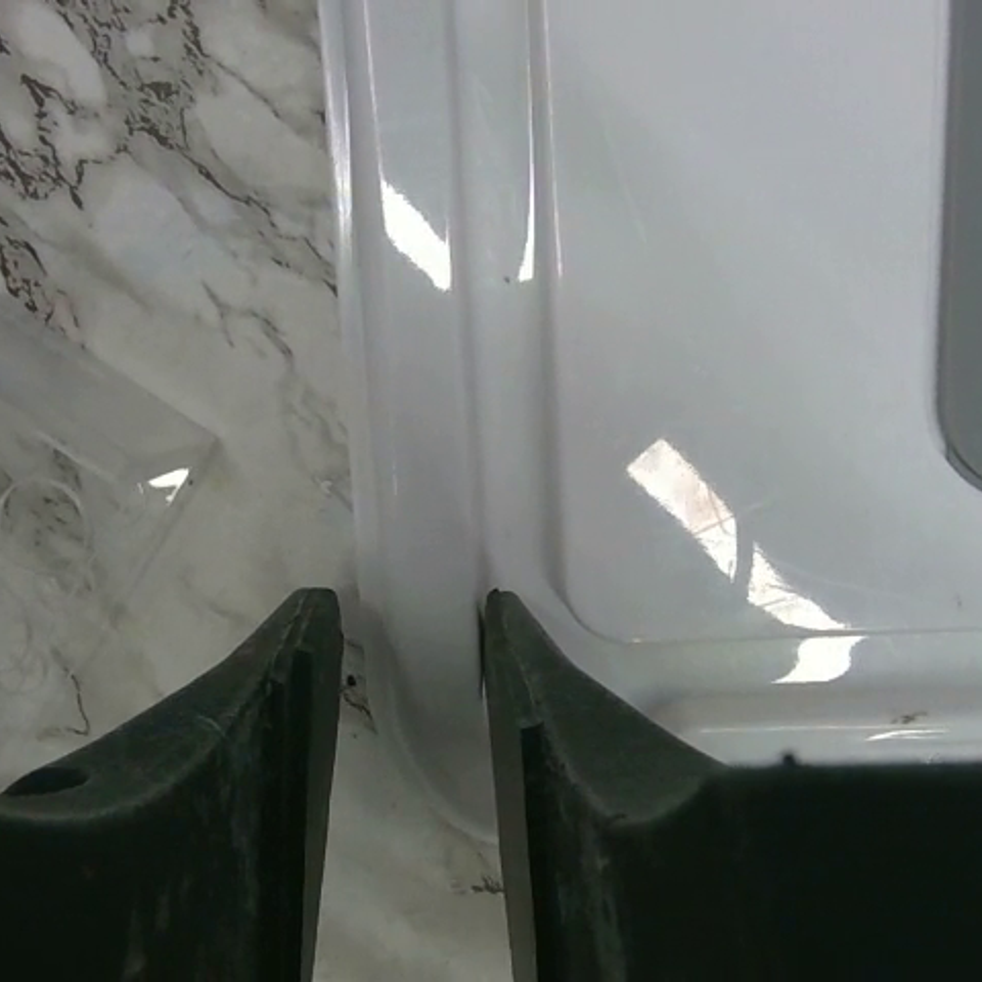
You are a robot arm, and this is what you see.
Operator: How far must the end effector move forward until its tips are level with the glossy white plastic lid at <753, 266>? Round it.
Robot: Roughly 4 cm.
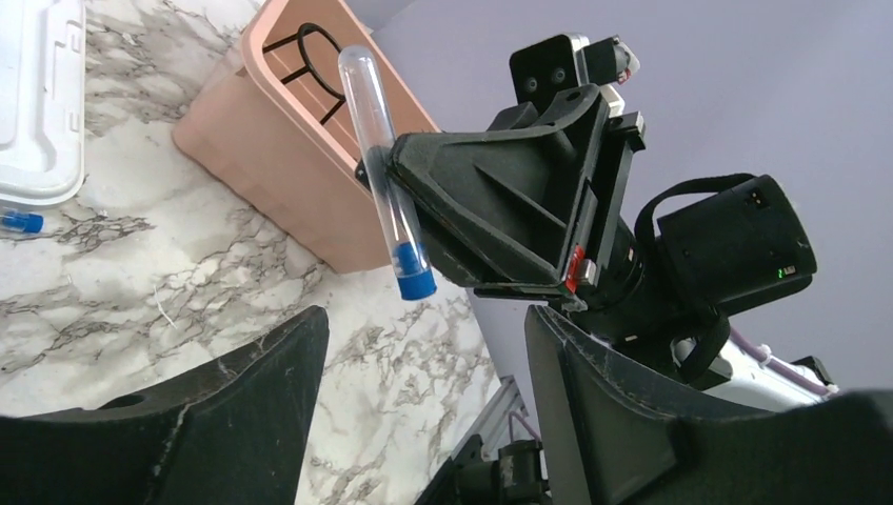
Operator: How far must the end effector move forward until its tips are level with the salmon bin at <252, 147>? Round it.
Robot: Roughly 25 cm.
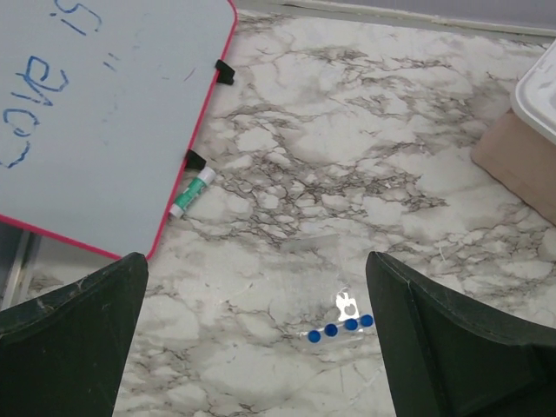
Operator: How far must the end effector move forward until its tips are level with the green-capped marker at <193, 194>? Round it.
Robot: Roughly 26 cm.
